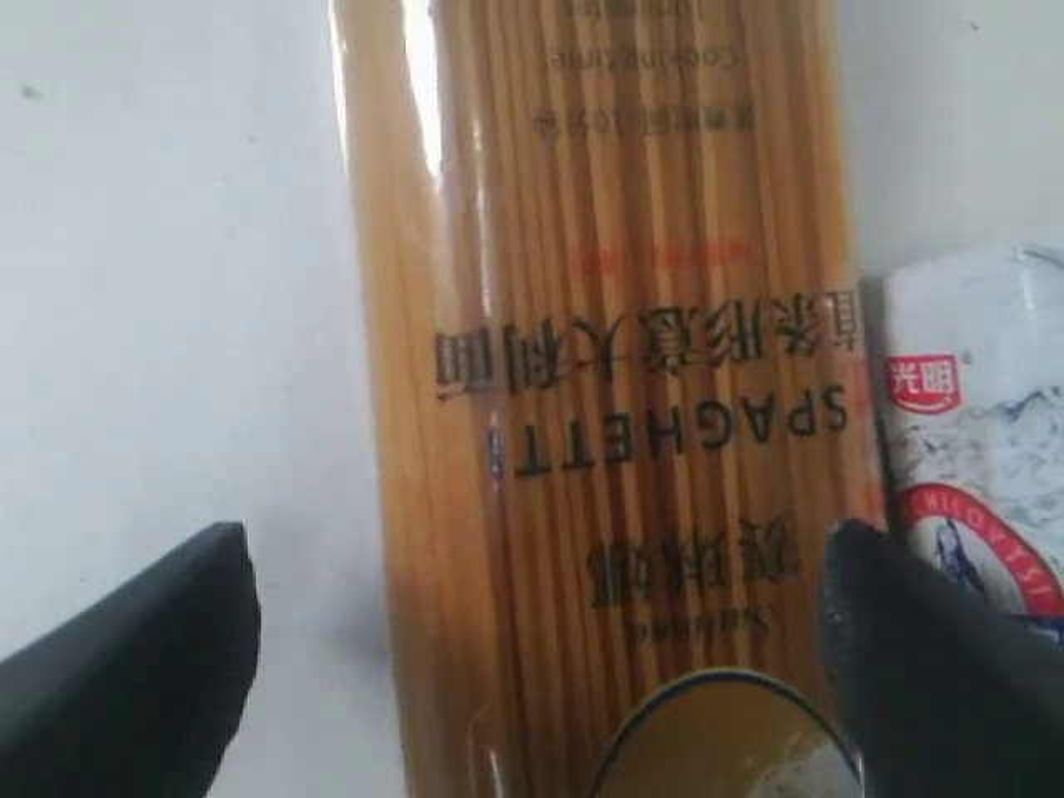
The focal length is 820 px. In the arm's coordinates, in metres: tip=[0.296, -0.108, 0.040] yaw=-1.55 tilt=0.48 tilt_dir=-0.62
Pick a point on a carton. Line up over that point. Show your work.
Carton: pixel (981, 433)
Where the gripper would land: (534, 573)
Offset right in the image ≈ 0.072 m
Offset up in the image ≈ 0.020 m
Image right, in the arm's axes = (cos(yaw), sin(yaw)) = (cos(-1.55), sin(-1.55)) = (0.021, -1.000)
Image up, in the arm's axes = (-sin(yaw), cos(yaw)) = (1.000, 0.021)
Move = offset right × image right + offset up × image up = 0.072 × (0.021, -1.000) + 0.020 × (1.000, 0.021) = (0.022, -0.072) m
Goal = tip + move = (0.296, -0.108) + (0.022, -0.072) = (0.318, -0.180) m
Distance to move = √(0.022² + (-0.072)²) = 0.075 m
Lined up before moving (within 0.02 m)? 0.075 ≥ 0.02, so no
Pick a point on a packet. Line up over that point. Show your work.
Packet: pixel (632, 333)
Where the gripper would land: (534, 573)
Offset right in the image ≈ 0.016 m
Offset up in the image ≈ 0.037 m
Image right, in the arm's axes = (cos(yaw), sin(yaw)) = (cos(-1.55), sin(-1.55)) = (0.021, -1.000)
Image up, in the arm's axes = (-sin(yaw), cos(yaw)) = (1.000, 0.021)
Move = offset right × image right + offset up × image up = 0.016 × (0.021, -1.000) + 0.037 × (1.000, 0.021) = (0.037, -0.015) m
Goal = tip + move = (0.296, -0.108) + (0.037, -0.015) = (0.333, -0.123) m
Distance to move = √(0.037² + (-0.015)²) = 0.040 m
Lined up before moving (within 0.02 m)? 0.040 ≥ 0.02, so no
